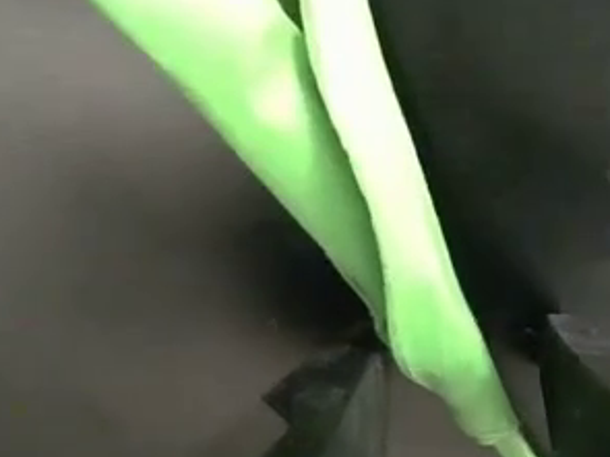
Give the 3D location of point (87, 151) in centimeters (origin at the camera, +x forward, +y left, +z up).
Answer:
(10.3, 3.1, 1.1)

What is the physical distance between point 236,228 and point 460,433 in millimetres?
50

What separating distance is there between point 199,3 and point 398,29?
0.087 ft

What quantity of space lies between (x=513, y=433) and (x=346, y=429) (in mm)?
48

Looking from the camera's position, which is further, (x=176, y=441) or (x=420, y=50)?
(x=176, y=441)

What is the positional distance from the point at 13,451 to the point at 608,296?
100 millimetres

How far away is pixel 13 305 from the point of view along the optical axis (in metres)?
0.11

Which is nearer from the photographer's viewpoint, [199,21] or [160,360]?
[199,21]

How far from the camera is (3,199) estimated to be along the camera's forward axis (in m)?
0.11

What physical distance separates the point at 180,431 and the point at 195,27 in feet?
0.21

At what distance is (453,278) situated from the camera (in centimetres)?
9.7

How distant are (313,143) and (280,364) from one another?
37 mm

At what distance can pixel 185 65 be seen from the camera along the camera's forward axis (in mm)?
92

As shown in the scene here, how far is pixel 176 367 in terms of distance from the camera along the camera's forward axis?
0.363ft

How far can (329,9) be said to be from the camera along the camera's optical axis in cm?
8.8

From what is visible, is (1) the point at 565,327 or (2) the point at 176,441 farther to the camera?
(2) the point at 176,441

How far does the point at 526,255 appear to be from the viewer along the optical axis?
99mm

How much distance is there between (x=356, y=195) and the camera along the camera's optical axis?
0.10 m

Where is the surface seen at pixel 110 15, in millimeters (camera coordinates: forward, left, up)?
(93, 25, 28)

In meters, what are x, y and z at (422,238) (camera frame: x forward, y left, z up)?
(0.094, -0.017, -0.001)

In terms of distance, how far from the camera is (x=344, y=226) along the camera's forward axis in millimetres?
97
